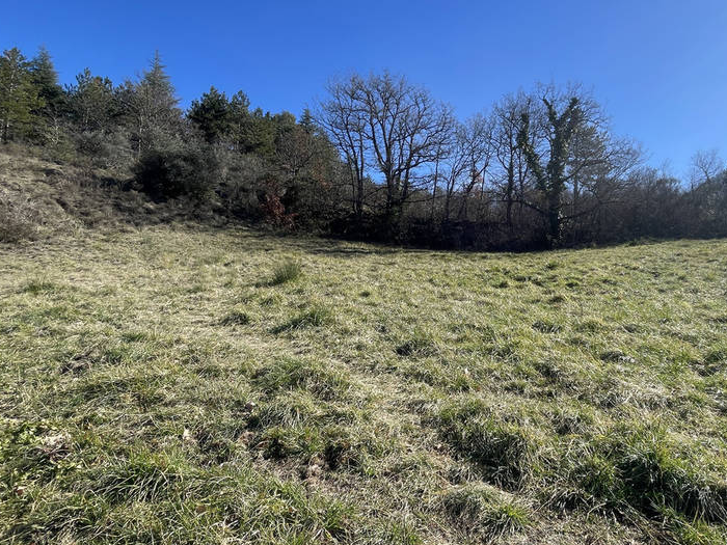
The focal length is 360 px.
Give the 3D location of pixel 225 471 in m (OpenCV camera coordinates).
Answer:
(-0.89, 1.41, 2.96)

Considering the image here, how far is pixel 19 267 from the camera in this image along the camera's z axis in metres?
11.0

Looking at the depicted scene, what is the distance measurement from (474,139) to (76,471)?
901 inches

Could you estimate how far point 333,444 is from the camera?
313 cm

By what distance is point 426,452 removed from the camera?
3.00 metres

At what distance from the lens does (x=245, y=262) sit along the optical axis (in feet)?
40.5

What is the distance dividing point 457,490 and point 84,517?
2273 millimetres

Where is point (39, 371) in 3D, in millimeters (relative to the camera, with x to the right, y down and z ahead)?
(-3241, 997, 4752)

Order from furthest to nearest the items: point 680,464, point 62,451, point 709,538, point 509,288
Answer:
point 509,288
point 62,451
point 680,464
point 709,538

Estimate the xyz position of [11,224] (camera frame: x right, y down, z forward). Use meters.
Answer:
(-10.36, -1.64, 13.77)

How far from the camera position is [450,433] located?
317 centimetres

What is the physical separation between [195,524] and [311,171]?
22662mm

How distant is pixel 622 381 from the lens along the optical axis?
11.5ft

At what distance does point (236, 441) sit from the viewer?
10.9 ft

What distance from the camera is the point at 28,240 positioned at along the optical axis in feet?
46.0

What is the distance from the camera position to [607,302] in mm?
6397

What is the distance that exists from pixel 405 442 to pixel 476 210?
20.3 metres

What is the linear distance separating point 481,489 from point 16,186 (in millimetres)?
21449

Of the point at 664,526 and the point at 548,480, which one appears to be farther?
the point at 548,480

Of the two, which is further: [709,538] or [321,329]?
[321,329]

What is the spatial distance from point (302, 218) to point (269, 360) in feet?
61.9

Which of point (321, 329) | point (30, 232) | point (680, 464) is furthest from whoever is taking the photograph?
point (30, 232)

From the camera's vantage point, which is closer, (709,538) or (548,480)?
(709,538)
